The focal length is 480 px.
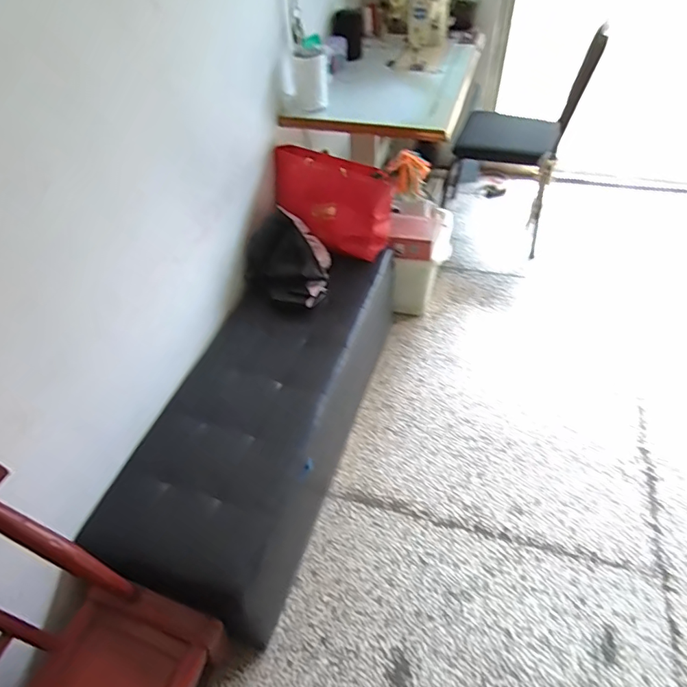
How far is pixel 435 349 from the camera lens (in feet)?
6.094

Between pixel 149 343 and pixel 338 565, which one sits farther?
pixel 338 565

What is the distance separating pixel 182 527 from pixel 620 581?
1112 millimetres

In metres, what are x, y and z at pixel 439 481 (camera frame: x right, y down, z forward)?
(0.293, 0.420, 1.467)

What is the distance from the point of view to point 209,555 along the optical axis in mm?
1001

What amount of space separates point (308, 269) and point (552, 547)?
105.4 cm

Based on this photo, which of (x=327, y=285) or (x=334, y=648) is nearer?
(x=334, y=648)

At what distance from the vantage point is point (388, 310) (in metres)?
1.844

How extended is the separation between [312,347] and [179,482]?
1.645 ft

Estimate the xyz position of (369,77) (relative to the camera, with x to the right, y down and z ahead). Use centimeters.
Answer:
(10.4, -107.6, 195.2)

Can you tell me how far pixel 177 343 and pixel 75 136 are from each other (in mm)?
512

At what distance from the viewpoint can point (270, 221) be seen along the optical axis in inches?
60.11

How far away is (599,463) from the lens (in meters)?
1.509

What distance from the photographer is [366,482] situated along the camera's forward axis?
1488 mm

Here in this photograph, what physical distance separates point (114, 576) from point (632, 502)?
4.532 ft

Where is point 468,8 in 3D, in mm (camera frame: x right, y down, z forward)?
(603, -1613, 2322)

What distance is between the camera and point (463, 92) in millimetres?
1782

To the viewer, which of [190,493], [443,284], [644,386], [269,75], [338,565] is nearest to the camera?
[190,493]

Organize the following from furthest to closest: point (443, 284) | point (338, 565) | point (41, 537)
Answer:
point (443, 284) > point (338, 565) > point (41, 537)

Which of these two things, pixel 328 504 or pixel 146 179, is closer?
pixel 146 179

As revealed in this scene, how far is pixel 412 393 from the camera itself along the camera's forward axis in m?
1.723

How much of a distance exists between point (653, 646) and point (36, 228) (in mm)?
1585

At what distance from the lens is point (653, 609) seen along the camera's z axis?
1202 millimetres
